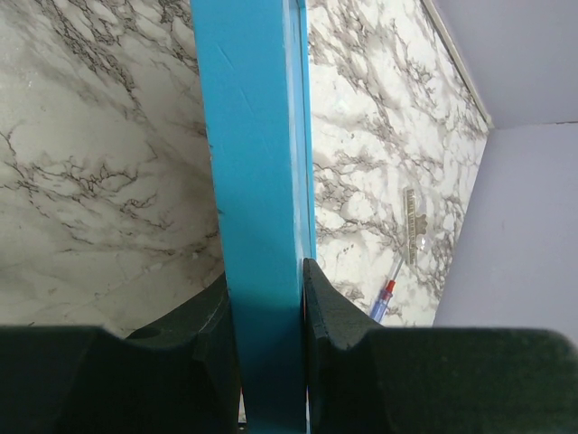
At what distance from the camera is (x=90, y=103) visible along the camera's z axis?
290 mm

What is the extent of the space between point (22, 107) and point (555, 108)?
941 mm

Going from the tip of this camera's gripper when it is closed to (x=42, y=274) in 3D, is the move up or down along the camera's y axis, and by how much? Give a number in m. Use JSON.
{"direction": "down", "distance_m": 0.024}

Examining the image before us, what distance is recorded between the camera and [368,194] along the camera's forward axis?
563 mm

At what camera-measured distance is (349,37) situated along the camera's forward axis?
0.490m

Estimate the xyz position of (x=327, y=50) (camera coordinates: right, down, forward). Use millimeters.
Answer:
(46, -225, 463)

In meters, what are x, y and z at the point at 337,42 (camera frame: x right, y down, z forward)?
(0.061, -0.241, 0.474)

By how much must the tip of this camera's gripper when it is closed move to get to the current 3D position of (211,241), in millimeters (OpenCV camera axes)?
(-80, 3, 234)

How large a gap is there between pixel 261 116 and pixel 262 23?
1.9 cm

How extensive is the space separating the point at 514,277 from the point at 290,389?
2.618 ft

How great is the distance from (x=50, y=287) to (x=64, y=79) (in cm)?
16.7

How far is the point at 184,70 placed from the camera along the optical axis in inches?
13.36

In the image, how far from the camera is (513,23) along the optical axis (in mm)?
616

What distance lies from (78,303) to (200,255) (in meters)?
0.119

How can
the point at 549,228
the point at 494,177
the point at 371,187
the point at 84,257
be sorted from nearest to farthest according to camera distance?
the point at 84,257
the point at 371,187
the point at 549,228
the point at 494,177

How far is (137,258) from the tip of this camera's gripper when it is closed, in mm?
230

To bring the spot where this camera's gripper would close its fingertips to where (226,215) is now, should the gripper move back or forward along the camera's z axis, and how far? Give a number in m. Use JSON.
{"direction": "back", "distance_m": 0.057}

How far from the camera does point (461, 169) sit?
2.583ft

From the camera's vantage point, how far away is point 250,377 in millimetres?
109

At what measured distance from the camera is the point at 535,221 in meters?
0.763

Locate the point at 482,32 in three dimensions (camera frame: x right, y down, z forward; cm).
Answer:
(35.7, -35.4, 65.5)

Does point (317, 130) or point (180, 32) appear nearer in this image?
point (180, 32)

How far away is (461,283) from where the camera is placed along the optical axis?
80.9cm

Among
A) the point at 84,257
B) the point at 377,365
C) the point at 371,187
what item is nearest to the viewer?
the point at 377,365

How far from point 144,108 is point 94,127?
0.047m

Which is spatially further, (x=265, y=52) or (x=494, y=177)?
(x=494, y=177)
